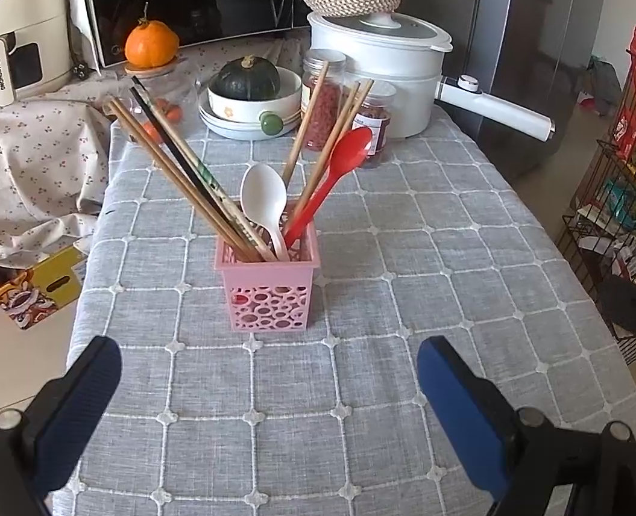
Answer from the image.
Operator: For this image, determine the depth of the air fryer at (4, 22).
Robot: approximately 33.2 centimetres
Operator: Estimate the camera's range to the pink perforated utensil holder at (269, 290).
Robot: approximately 29.0 centimetres
Operator: Depth estimate for the grey checked tablecloth at (345, 438), please.
Robot: approximately 27.5 centimetres
Operator: what depth is the green squash at (251, 91) at
Robot: approximately 50.2 centimetres
Operator: Is it the case that the white pot at (381, 73) lies farther from the camera than the white spoon at (264, 203)? (yes/no)
Robot: yes
Operator: Which is nearer to the camera, would you say: the surface at (196, 218) or the red spoon at (336, 167)?
Robot: the red spoon at (336, 167)
Operator: Could you check which is nearer to the camera, the surface at (218, 317) or the surface at (219, 52)?
Robot: the surface at (218, 317)
